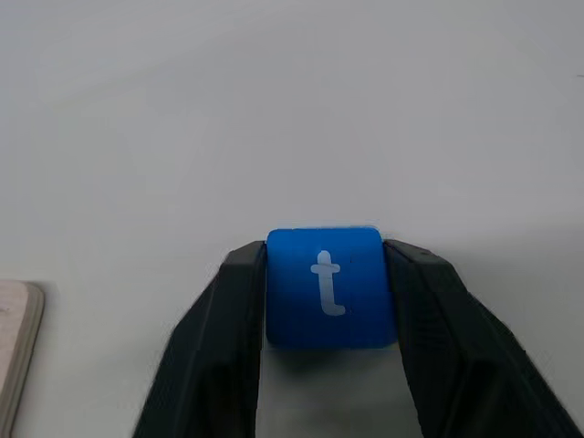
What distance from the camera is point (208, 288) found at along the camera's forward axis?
0.237 ft

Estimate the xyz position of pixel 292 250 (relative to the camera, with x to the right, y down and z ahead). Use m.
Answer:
(0.001, 0.008, 0.094)

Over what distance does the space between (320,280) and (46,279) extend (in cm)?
8.7

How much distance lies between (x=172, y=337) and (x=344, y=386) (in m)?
0.053

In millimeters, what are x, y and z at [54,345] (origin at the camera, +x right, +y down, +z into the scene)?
(-67, 37, 103)

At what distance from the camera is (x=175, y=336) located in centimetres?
6.4

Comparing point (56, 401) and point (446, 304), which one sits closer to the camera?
point (446, 304)

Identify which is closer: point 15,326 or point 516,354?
point 516,354

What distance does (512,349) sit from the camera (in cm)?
6.1

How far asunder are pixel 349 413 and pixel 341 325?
0.024 meters

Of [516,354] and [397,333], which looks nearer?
[516,354]

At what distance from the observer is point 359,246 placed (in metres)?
0.093

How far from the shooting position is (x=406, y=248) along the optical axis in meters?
0.089

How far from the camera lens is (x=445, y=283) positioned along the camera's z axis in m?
0.069

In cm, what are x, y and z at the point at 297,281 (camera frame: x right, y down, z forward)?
(0.3, 1.6, 9.1)

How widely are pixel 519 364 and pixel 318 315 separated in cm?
4.2

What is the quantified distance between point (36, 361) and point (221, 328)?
2.93 inches

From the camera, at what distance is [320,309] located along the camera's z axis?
0.289ft

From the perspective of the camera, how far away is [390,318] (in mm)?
87

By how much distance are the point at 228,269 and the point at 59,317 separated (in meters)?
0.067

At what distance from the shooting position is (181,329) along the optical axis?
65 mm
